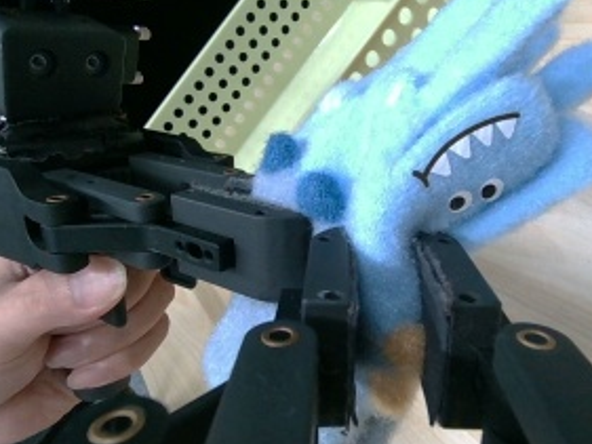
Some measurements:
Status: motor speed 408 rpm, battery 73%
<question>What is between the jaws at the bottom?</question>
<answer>part of the fuzzy blue item</answer>
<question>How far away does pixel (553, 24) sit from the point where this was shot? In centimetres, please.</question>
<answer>9 centimeters</answer>
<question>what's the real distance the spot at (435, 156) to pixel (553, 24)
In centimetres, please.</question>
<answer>3 centimeters</answer>
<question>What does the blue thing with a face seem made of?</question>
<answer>soft, fuzzy fabric</answer>
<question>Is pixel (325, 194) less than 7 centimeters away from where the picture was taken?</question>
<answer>Nope</answer>
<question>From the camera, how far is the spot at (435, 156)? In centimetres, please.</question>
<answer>9 centimeters</answer>
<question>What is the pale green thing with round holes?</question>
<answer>a basket or bin</answer>
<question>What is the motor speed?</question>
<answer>The motor speed is 408 rpm.</answer>
